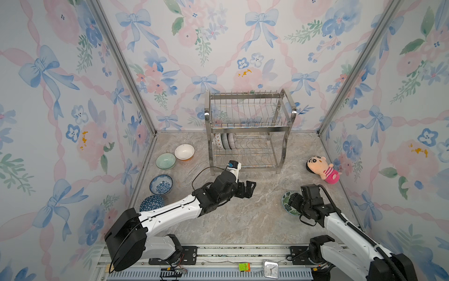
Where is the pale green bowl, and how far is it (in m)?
(164, 161), 1.039 m
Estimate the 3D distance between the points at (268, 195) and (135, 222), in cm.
66.5
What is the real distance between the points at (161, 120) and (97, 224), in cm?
70.2
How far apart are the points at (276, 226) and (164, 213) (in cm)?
57.6
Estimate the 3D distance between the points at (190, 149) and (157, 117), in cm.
34.5
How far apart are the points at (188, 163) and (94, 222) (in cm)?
50.8
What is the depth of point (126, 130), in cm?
95.0
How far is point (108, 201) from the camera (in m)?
0.792
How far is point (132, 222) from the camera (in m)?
0.474
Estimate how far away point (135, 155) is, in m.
1.054
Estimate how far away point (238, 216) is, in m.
0.865
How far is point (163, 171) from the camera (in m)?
1.025
